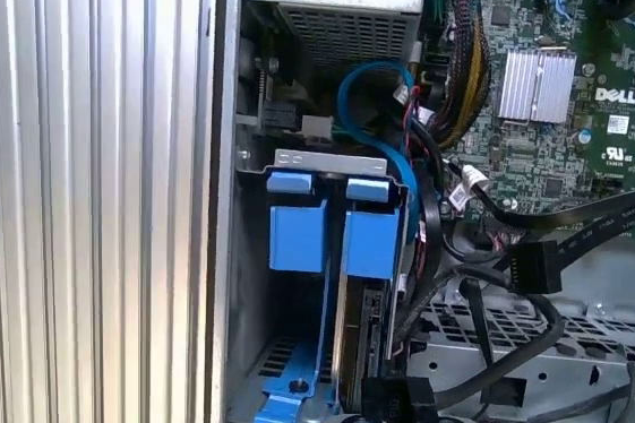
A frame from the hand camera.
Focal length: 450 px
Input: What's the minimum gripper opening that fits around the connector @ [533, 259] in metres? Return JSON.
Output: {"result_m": 0.013}
